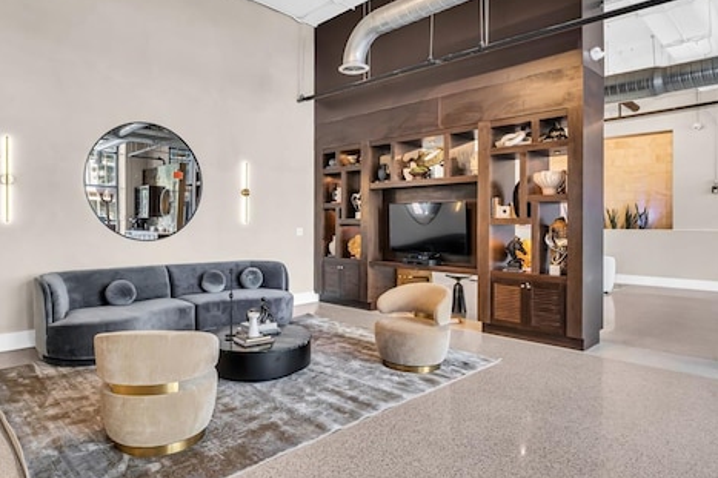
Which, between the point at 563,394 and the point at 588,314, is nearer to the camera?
the point at 563,394

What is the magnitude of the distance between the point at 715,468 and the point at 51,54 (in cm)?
678

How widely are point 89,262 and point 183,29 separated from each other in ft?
10.9

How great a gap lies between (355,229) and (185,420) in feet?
18.2

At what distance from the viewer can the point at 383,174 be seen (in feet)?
24.8

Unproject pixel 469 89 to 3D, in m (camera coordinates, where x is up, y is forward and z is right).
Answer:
(1.91, 6.40, 1.39)

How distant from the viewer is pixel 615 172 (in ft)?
40.7

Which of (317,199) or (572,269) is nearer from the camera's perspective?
(572,269)

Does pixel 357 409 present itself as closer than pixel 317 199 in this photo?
Yes

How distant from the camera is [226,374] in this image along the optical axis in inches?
159

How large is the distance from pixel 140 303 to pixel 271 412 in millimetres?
2711

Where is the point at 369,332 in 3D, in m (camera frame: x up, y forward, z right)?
(-1.14, 6.03, 0.11)

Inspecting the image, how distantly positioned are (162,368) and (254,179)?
4995 millimetres

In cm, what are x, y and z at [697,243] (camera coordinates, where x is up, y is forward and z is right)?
(-9, 1075, 691)

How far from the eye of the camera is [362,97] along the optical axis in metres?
7.73

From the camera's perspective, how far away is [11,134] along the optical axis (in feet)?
16.2

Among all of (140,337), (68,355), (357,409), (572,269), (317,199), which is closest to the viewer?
(140,337)

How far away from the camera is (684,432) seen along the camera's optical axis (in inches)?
135

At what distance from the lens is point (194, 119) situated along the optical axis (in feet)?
21.6

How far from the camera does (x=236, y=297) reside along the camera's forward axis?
598cm

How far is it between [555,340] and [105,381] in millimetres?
4688

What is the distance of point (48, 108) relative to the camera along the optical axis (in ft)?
17.1

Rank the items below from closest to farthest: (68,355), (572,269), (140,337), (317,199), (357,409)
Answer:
(140,337) < (357,409) < (68,355) < (572,269) < (317,199)
